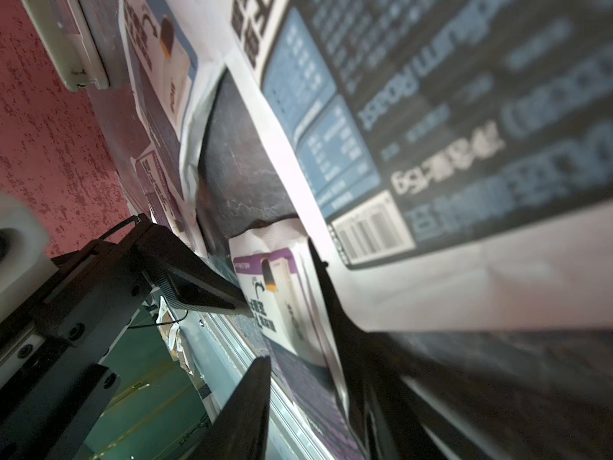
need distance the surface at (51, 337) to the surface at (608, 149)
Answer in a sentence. The distance separating the surface at (51, 337) and the surface at (608, 149) is roughly 19.8 centimeters.
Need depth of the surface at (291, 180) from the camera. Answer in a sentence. By my estimate, the surface at (291, 180) is 7.6 centimeters from the camera.
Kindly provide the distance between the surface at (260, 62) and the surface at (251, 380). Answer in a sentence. The straight-line distance between the surface at (260, 62) and the surface at (251, 380) is 8.5 centimeters.
